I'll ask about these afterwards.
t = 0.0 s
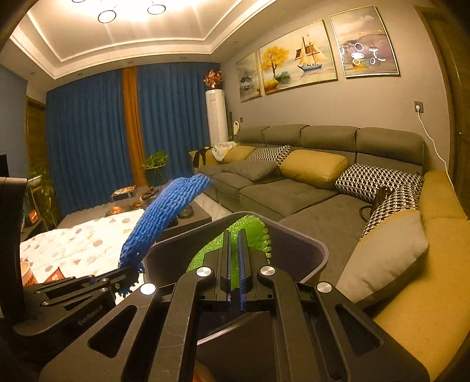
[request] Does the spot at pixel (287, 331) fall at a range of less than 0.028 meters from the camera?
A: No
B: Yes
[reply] A
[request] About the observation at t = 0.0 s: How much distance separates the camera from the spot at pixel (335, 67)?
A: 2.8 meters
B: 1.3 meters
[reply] B
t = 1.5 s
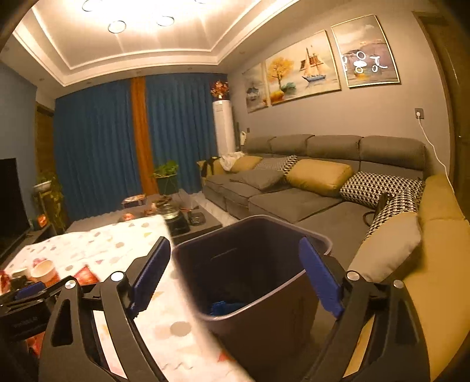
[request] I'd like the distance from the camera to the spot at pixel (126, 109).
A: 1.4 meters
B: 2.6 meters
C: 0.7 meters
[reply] B
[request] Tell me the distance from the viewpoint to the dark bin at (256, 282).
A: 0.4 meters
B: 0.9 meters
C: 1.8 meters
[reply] A
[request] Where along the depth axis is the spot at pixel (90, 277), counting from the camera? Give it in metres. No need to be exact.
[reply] 0.2 meters.
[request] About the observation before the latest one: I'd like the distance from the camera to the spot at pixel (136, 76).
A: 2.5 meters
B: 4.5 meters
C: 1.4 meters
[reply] A
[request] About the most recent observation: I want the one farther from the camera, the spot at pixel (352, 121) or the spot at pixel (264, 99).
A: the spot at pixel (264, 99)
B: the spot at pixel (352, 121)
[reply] A
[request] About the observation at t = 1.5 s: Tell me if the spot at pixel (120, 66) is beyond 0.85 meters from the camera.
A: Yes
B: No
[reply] A
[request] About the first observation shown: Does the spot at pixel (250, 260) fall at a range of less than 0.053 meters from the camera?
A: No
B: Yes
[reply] A
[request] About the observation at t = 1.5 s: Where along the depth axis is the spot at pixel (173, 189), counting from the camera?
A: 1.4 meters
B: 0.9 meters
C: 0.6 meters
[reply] A
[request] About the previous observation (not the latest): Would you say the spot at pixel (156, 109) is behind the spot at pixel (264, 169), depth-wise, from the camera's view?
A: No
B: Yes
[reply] B
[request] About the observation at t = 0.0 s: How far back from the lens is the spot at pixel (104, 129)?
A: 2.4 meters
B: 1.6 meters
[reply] A
